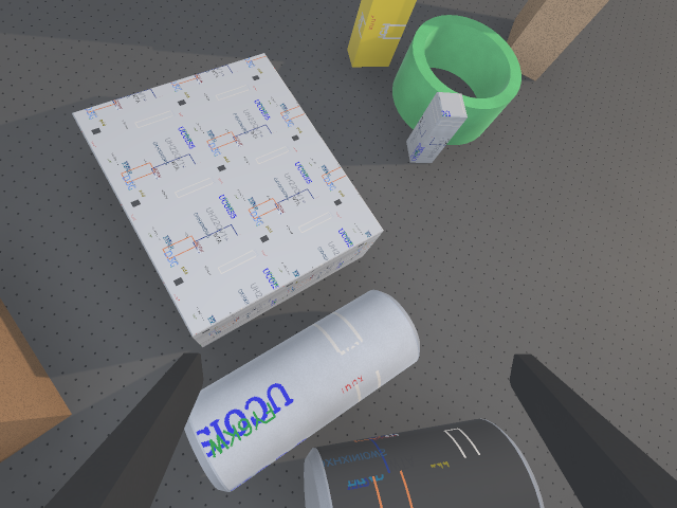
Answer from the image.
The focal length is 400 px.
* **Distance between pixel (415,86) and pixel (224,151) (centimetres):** 17
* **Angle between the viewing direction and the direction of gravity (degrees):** 23
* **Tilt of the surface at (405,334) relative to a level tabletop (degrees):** 17
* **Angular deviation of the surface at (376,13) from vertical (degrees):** 0
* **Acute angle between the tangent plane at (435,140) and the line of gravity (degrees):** 0
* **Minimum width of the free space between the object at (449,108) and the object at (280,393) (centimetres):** 13
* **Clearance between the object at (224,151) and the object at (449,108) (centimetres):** 8
